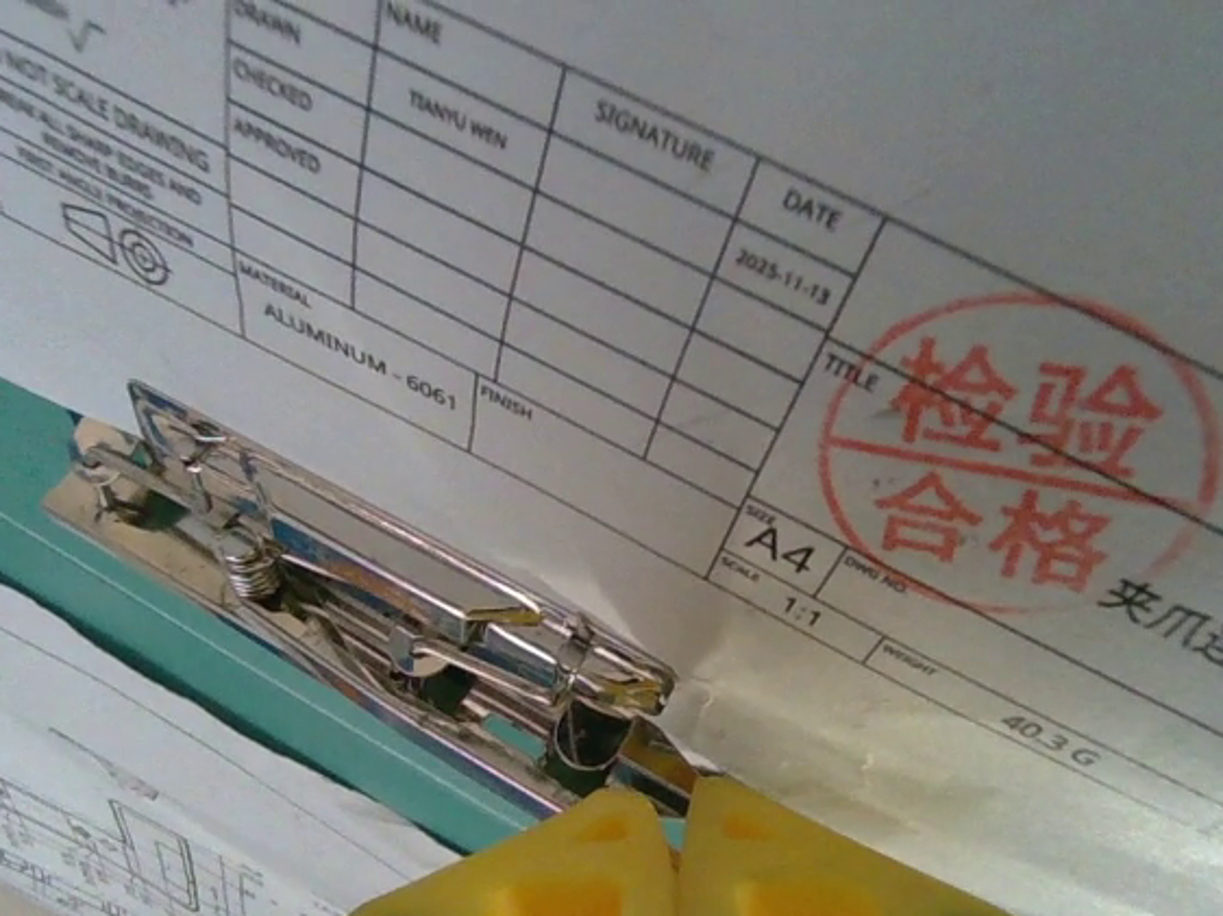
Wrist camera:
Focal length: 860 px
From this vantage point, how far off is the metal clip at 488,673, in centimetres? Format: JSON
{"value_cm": 10.6}
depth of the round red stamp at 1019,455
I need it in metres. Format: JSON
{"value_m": 0.061}
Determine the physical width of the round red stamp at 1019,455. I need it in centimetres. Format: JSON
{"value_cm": 2.7}
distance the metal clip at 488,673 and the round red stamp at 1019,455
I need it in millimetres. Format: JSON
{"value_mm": 69}
